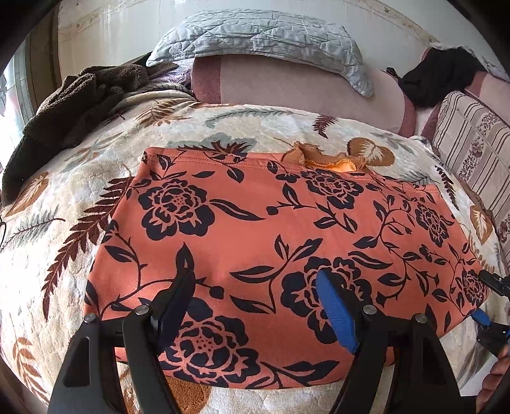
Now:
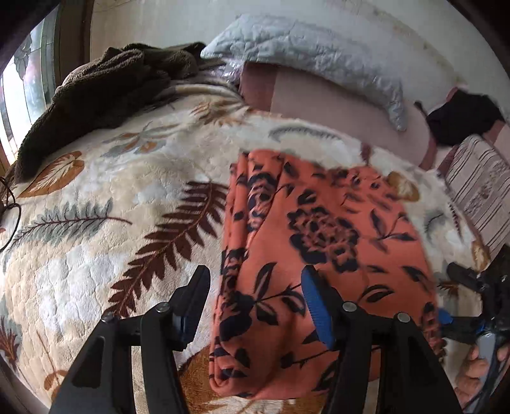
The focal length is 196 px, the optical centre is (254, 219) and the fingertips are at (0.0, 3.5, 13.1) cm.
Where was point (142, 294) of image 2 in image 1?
[61, 273]
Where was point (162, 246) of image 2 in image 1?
[79, 235]
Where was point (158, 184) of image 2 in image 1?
[86, 186]
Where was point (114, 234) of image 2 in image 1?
[54, 231]
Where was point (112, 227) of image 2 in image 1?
[55, 225]
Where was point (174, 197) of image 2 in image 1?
[96, 195]
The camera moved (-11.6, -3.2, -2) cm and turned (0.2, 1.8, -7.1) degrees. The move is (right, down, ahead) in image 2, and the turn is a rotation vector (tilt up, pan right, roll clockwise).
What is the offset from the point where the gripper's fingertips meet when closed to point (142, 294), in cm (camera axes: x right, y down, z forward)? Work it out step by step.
Match in image 1: (61, 273)
Lens distortion: too large to triangulate
Depth by eye: about 13.6 cm
Right of the camera: about -9.4 cm
Down from the camera: about 6.3 cm
Offset = (right, down, depth) - fingertips = (-9.4, 6.3, 13.6) - (0.0, 3.5, 13.1) = (-9.4, 2.8, 0.5) cm
Would closing now pinch that exact spot? no
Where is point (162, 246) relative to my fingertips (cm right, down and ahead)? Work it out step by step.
Match in image 1: (79, 235)
Lens distortion: too large to triangulate
Depth by eye: about 16.8 cm
Right of the camera: about -8.6 cm
Down from the camera: about 2.6 cm
Offset = (right, down, depth) - fingertips = (-8.6, 2.6, 16.8) - (0.0, 3.5, 13.1) = (-8.6, -0.9, 3.7) cm
Would closing now pinch that exact spot? no
